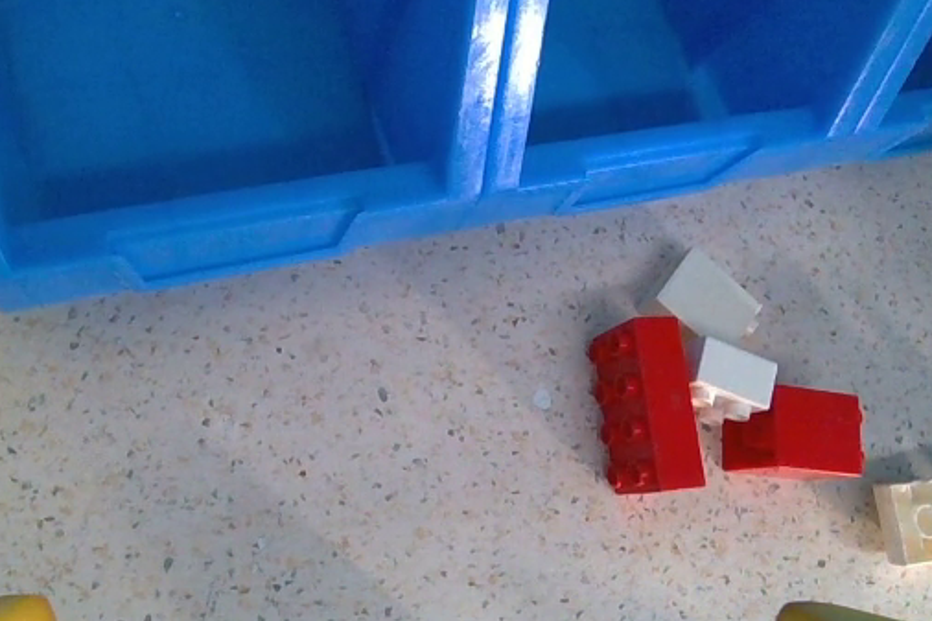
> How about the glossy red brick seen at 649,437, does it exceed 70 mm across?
no
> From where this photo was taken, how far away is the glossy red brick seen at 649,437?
256 mm
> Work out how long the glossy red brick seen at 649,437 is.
62 mm
